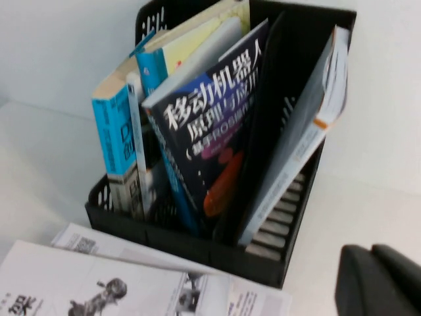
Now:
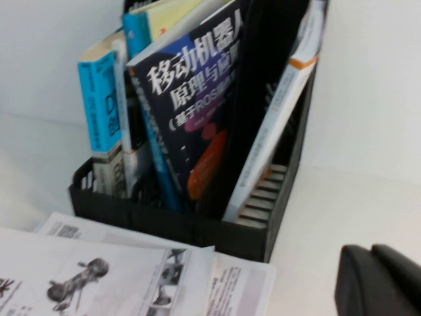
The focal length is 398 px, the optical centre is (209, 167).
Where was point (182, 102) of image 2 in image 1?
[199, 133]
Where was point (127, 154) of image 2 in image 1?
[143, 173]
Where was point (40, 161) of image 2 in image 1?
[54, 158]
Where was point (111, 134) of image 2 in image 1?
[126, 158]
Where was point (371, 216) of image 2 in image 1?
[386, 235]
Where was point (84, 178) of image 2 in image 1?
[100, 193]
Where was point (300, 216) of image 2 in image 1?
[315, 232]
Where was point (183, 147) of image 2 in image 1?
[199, 172]
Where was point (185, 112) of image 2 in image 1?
[201, 142]
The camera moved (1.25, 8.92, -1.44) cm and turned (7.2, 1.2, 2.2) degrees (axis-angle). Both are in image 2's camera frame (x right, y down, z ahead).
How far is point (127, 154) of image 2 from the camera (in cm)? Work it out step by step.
Same point in image 1: (143, 173)
Lens distortion: small
Without the rotation = (143, 173) rotated by (-7.2, -1.2, -2.2) degrees = (135, 226)
Shift in y = 226 - 154 = 72 px
Pixels from centre = 226 - 167 = 59 px
Depth = (focal length * move down - pixels from centre * move ahead) / shift = (398 * 8.92 - 59 * (-1.44)) / 72 = (3550.16 - (-84.96)) / 72 = 3635.12 / 72 = 50.5 cm
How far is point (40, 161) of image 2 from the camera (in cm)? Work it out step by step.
Same point in image 1: (54, 158)
Lens distortion: small
Without the rotation = (54, 158) rotated by (-7.2, -1.2, -2.2) degrees = (44, 215)
Shift in y = 215 - 161 = 54 px
Pixels from centre = 215 - 167 = 48 px
Depth = (focal length * move down - pixels from centre * move ahead) / shift = (398 * 8.92 - 48 * (-1.44)) / 54 = (3550.16 - (-69.12)) / 54 = 3619.28 / 54 = 67.0 cm
